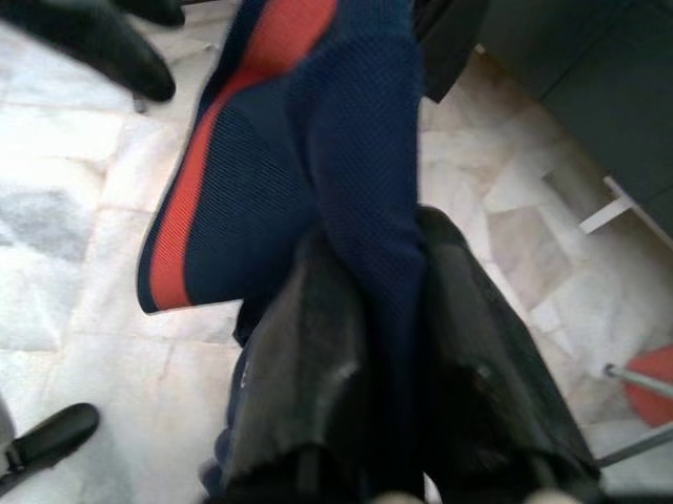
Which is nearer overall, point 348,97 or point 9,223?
point 348,97

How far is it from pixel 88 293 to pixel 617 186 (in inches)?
49.37

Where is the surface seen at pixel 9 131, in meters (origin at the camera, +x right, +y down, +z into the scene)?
(-0.733, -0.254, 0.943)

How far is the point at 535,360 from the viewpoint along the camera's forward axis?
2.32 inches

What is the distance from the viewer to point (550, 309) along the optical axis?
44.03 inches

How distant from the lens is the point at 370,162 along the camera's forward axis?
0.060m

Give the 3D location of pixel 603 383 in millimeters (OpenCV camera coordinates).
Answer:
(660, 346, 1056)

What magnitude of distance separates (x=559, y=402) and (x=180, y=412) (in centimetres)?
83.8

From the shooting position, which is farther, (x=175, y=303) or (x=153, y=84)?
(x=153, y=84)

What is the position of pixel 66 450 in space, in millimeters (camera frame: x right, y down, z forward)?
(-437, 331, 677)

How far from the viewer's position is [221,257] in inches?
4.64

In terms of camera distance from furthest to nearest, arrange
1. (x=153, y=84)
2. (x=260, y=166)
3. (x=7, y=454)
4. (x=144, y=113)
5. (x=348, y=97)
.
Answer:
(x=144, y=113) → (x=7, y=454) → (x=153, y=84) → (x=260, y=166) → (x=348, y=97)

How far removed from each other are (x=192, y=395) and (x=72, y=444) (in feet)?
0.653

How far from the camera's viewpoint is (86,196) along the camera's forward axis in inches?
36.22

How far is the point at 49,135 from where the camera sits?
3.157 ft

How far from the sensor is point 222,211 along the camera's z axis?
11.5 centimetres

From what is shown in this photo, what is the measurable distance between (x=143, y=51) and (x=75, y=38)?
28mm

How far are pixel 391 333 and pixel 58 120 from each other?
117.7 cm

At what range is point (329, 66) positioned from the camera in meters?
0.061

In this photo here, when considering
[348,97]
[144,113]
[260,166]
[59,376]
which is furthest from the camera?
[144,113]

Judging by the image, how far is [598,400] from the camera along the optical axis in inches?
40.49

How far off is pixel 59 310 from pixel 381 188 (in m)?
0.928

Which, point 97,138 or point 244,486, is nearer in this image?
point 244,486
